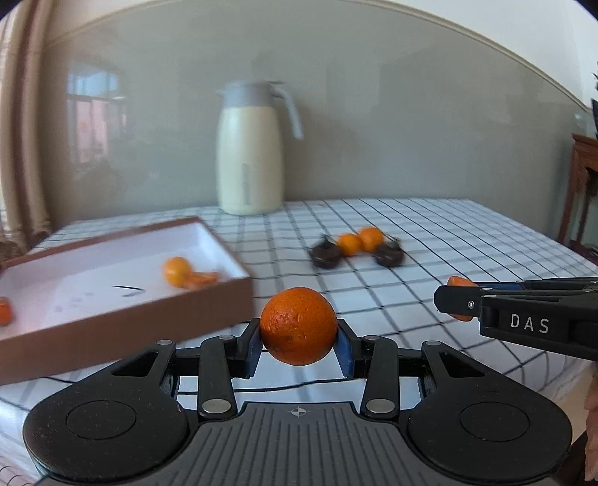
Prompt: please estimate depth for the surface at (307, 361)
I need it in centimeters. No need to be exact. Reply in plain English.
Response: Measured from the camera, the surface at (307, 361) is 13 cm away.

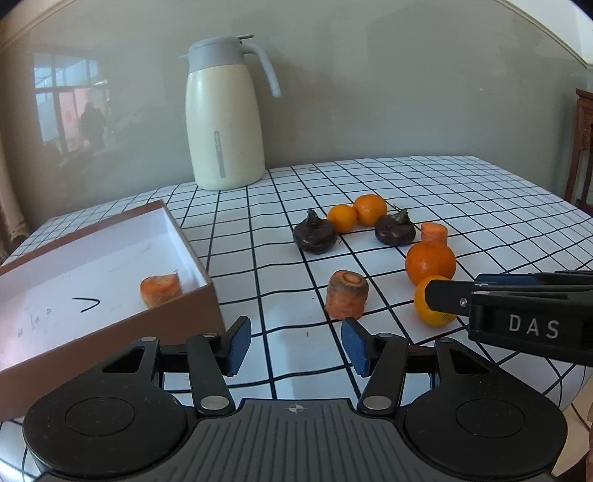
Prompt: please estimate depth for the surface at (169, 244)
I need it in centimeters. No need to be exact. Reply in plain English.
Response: Measured from the camera, the surface at (169, 244) is 31 cm away.

